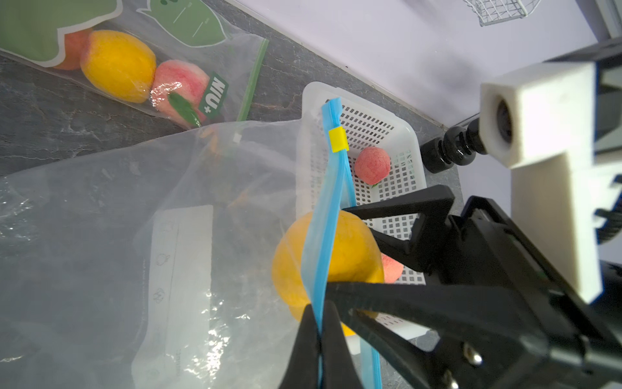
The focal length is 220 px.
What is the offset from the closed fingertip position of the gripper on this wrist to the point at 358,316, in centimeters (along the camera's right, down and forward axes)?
(2.1, 0.5, 0.8)

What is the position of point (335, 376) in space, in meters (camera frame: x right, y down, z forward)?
(0.006, 0.048, 0.061)

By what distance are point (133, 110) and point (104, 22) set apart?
0.299 feet

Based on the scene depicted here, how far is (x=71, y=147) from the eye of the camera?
0.253 metres

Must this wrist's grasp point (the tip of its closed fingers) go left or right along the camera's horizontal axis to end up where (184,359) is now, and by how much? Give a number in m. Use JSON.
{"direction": "left", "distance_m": 0.152}

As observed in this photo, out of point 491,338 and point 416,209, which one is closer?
point 491,338

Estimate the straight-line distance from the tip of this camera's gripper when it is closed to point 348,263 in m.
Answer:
0.027

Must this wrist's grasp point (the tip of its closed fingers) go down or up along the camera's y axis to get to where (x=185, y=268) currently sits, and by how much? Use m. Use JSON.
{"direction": "down", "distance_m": 0.042}

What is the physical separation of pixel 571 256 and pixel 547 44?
751 millimetres

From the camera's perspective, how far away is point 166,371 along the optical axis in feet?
0.806

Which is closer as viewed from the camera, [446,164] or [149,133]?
[149,133]

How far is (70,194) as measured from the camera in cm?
24.3

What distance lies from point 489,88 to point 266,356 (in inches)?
14.02

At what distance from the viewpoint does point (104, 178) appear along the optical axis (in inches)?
10.28

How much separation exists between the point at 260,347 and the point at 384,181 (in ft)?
1.126

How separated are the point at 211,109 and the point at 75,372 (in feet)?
0.963

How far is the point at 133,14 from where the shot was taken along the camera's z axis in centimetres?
27.0

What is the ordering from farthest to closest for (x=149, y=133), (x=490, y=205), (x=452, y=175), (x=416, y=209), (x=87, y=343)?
(x=452, y=175) > (x=149, y=133) > (x=87, y=343) > (x=416, y=209) > (x=490, y=205)

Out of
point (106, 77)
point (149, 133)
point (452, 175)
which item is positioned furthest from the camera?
point (452, 175)

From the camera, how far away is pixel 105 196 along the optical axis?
257 millimetres

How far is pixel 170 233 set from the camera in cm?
28.0

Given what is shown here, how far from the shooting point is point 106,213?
0.254 meters

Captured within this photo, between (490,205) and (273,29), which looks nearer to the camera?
(490,205)

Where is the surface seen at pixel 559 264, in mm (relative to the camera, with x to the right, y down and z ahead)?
(94, 26, 84)

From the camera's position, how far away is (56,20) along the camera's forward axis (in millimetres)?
220

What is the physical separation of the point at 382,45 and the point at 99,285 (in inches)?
26.11

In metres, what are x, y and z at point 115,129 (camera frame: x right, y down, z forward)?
(-0.253, -0.074, 0.279)
